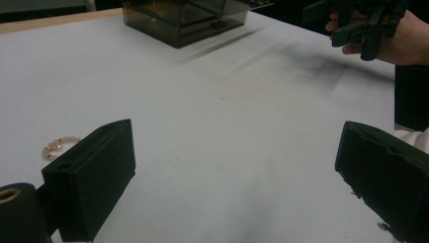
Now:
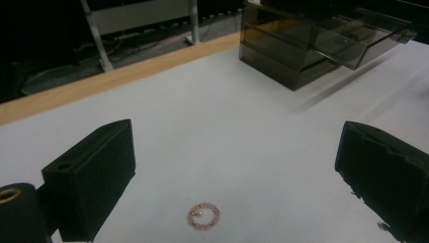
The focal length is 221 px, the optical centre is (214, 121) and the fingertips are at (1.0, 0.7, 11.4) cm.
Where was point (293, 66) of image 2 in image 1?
[173, 22]
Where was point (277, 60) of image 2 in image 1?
[159, 18]
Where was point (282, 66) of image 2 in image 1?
[164, 24]
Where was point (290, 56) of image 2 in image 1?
[169, 12]
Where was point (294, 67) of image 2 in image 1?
[174, 23]
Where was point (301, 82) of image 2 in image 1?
[184, 41]
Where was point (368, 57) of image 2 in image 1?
[229, 8]
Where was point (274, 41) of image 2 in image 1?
out of view
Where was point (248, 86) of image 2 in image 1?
[132, 45]
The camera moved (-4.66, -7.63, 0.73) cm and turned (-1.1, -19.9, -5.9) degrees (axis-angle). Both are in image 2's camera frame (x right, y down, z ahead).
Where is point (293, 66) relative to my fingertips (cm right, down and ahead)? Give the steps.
Same point in image 1: (173, 22)
Lens distortion: small
Corrected for the turn = (173, 22) rotated by (1.1, 19.9, 5.9) degrees = (261, 17)
Shift in y = 17 - 66 = -49 px
Pixels from centre = 17 - 121 = -104 px
Depth = (focal length * move down - pixels from centre * move ahead) / shift = (221 * (-7.63) - (-104) * 0.73) / (-49) = (-1686.23 - (-75.92)) / (-49) = -1610.31 / (-49) = 32.9 cm
Right of the camera: about 11.9 cm
Down from the camera: about -8.3 cm
Offset = (right, down, depth) - fingertips = (11.9, -8.3, 32.9) - (1.0, 0.7, 11.4) = (10.9, -9.0, 21.5) cm
Would the fingertips close on that exact spot? no
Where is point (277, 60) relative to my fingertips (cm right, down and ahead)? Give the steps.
Same point in image 1: (159, 18)
Lens distortion: small
Corrected for the turn = (159, 18) rotated by (1.1, 19.9, 5.9) degrees = (248, 13)
Shift in y = 13 - 60 = -47 px
Pixels from centre = 13 - 121 = -108 px
Depth = (focal length * move down - pixels from centre * move ahead) / shift = (221 * (-7.63) - (-108) * 0.73) / (-47) = (-1686.23 - (-78.84)) / (-47) = -1607.39 / (-47) = 34.2 cm
Right of the camera: about 9.9 cm
Down from the camera: about -9.6 cm
Offset = (right, down, depth) - fingertips = (9.9, -9.6, 34.2) - (1.0, 0.7, 11.4) = (8.9, -10.3, 22.8) cm
Would the fingertips close on that exact spot? no
